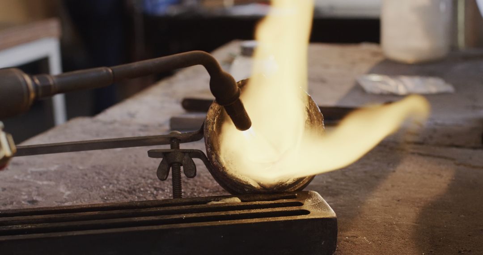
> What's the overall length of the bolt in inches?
Maybe 1.7 in.
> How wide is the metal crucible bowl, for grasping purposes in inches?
About 3.0 in, judging by the image.
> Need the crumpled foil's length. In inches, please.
I'd say 4.0 in.
